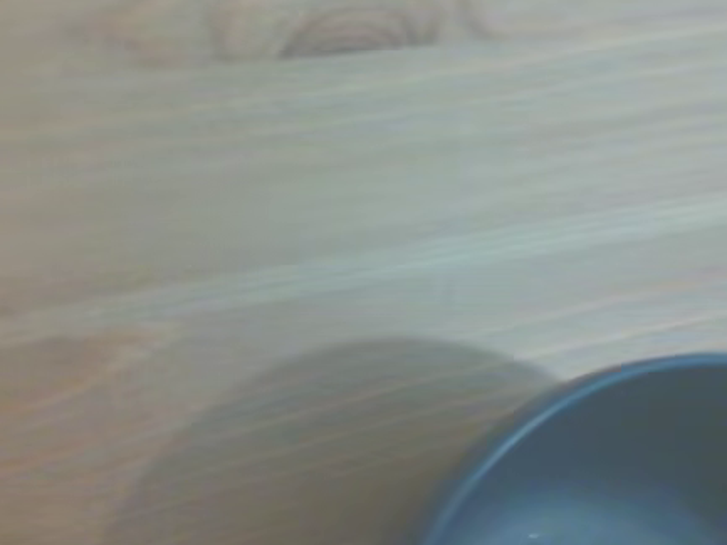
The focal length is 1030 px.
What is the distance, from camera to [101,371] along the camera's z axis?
6.82 inches

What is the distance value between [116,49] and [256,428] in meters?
0.072

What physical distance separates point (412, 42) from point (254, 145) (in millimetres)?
39

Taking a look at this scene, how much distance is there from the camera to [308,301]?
0.618 ft

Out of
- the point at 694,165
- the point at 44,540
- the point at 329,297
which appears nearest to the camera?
the point at 44,540

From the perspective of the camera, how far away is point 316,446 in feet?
0.609

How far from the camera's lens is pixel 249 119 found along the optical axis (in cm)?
18.8

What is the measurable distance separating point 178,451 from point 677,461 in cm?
8.9

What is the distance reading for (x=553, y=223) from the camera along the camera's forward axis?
0.209m

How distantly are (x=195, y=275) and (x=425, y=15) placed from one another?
0.070m

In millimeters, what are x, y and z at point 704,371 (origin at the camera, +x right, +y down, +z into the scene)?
(52, 15, 164)

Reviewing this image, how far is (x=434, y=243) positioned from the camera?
19.9 cm

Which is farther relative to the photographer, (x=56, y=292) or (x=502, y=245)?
(x=502, y=245)

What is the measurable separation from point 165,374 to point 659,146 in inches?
4.49

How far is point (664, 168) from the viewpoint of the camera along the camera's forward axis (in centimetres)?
22.0

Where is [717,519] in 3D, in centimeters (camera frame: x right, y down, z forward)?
(6.5, 4.6, 19.8)

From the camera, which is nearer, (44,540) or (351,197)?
(44,540)

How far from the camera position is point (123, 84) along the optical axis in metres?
0.180

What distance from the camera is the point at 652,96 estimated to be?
0.222 meters

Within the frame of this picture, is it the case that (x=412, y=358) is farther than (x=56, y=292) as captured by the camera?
Yes

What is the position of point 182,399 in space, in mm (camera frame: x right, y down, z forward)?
(-31, 22, 178)

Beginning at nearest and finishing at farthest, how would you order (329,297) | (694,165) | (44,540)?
(44,540)
(329,297)
(694,165)

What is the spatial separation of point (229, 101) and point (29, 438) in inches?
2.72
